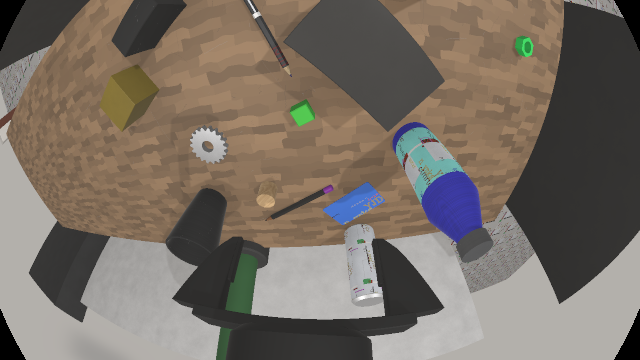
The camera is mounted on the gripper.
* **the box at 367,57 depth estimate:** 0.134 m
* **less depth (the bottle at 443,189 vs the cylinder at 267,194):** The bottle
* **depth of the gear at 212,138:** 0.239 m
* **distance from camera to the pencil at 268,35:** 0.170 m
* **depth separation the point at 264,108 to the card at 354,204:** 0.100 m
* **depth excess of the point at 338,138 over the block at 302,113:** 0.042 m
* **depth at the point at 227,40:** 0.175 m
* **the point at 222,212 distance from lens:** 0.296 m
